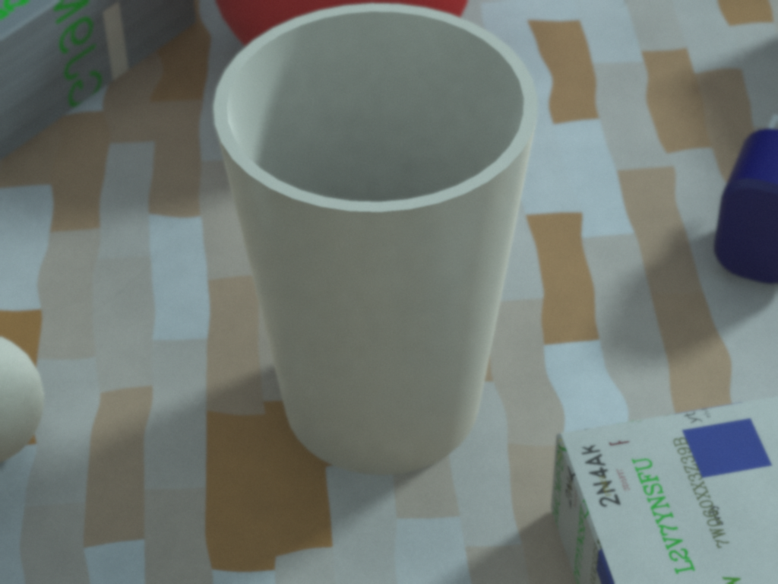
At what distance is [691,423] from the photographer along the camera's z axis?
0.436m

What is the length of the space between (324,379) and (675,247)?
0.422 feet

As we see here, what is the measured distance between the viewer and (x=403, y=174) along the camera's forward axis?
462mm

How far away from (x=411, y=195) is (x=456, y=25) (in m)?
0.052

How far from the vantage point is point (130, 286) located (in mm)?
511

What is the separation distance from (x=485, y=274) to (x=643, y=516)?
0.064 metres

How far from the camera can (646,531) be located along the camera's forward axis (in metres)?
0.414

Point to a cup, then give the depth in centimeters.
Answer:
[374, 271], 40.2 centimeters

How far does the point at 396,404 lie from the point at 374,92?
0.074 meters

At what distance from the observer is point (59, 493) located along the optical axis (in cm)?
46.1

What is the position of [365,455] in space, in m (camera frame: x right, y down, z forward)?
(-0.006, 0.040, 0.458)

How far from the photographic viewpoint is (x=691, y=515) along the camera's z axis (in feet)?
1.370

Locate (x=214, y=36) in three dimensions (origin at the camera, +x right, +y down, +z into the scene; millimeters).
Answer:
(-54, -80, 589)

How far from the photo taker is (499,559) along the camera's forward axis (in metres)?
0.446

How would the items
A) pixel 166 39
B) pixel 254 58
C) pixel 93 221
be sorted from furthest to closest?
pixel 166 39, pixel 93 221, pixel 254 58

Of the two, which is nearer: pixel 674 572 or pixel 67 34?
pixel 674 572

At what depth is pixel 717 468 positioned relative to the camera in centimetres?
42.7

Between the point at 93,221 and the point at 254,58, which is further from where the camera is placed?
the point at 93,221
